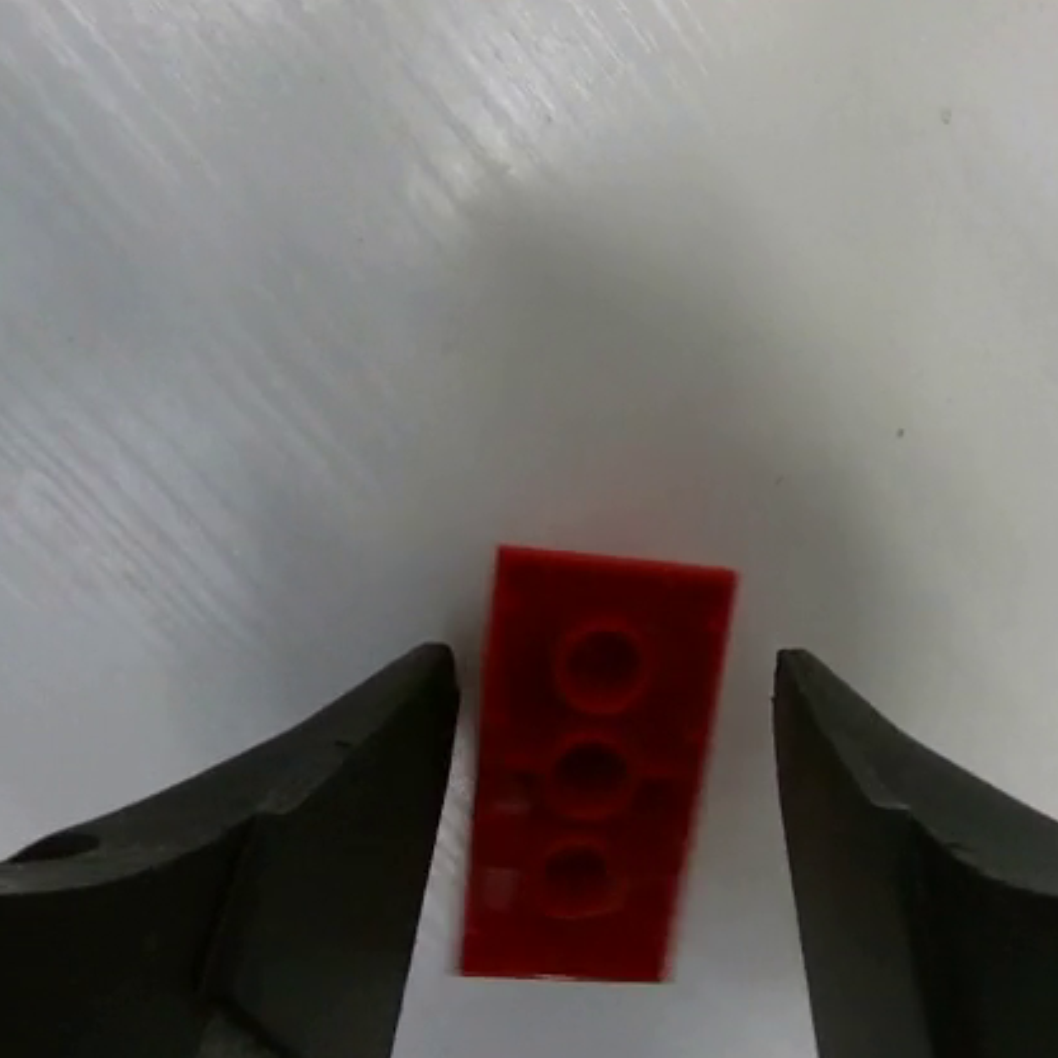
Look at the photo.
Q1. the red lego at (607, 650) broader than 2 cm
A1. yes

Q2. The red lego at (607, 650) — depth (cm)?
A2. 13.4 cm, roughly.

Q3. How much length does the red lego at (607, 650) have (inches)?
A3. That's around 2.4 in.

